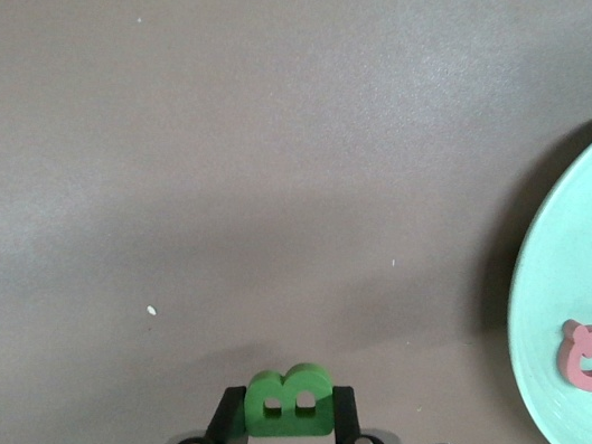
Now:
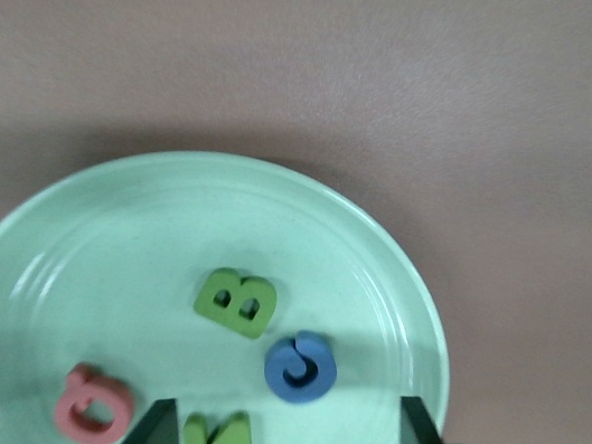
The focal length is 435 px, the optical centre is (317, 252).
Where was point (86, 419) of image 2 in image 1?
[585, 369]
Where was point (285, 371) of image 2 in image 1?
out of view
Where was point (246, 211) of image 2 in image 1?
out of view
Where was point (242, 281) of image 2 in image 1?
out of view
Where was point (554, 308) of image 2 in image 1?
out of view
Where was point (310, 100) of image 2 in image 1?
out of view
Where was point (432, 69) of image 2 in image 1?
out of view
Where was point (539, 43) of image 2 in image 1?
out of view
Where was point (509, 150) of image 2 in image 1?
out of view
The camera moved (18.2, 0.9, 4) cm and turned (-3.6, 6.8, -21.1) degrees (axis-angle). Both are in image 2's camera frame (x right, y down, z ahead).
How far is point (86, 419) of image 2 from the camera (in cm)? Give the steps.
Match in image 1: (585, 369)
Lens distortion: small
Corrected for the turn = (585, 369) rotated by (3.6, -6.8, 21.1) degrees = (466, 408)
Parallax in x = 466 - 86 = 380 px
Pixels from centre = 466 - 317 = 149 px
Depth = (focal length · move right - pixels from centre · move ahead) / parallax = (435 · 18.2 - 149 · 4) / 380 = (7917 - 596) / 380 = 7321 / 380 = 19.3 cm
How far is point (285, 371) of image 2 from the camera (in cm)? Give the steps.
Match in image 1: out of view, so can't triangulate
Depth ≈ 18.9 cm
